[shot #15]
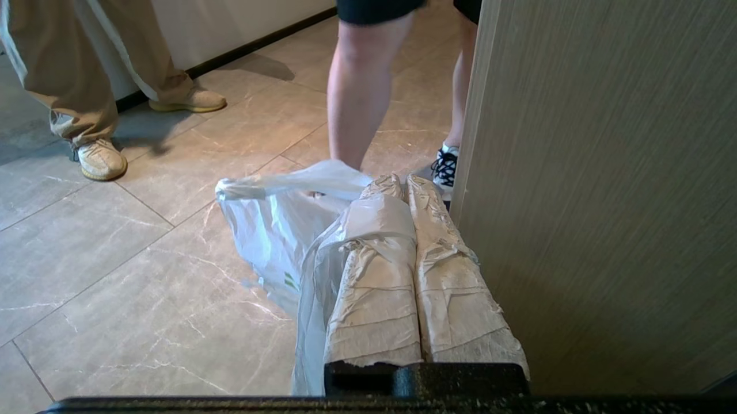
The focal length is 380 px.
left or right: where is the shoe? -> left
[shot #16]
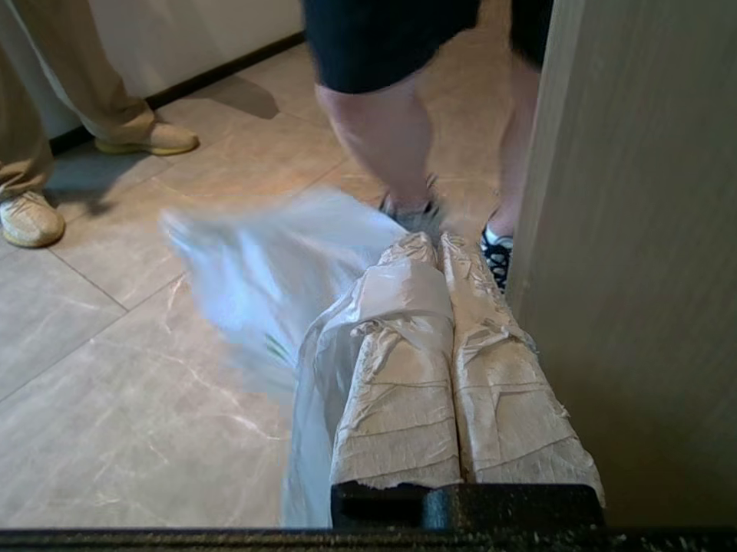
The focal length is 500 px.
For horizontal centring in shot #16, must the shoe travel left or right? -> right
